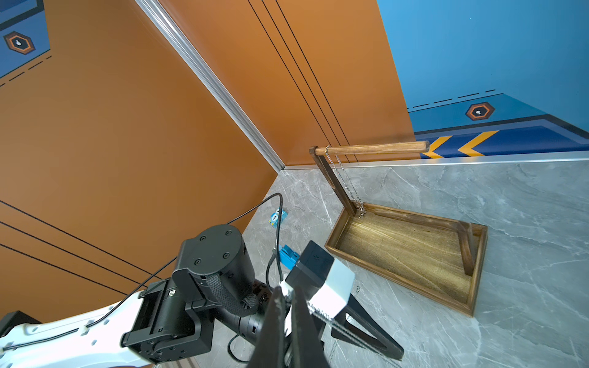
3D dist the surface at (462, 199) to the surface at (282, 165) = 72.6 centimetres
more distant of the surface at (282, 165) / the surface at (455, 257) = the surface at (282, 165)
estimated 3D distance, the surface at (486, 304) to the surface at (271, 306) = 45.9 centimetres
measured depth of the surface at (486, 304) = 34.7 centimetres
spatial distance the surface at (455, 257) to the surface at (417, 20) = 43.8 centimetres
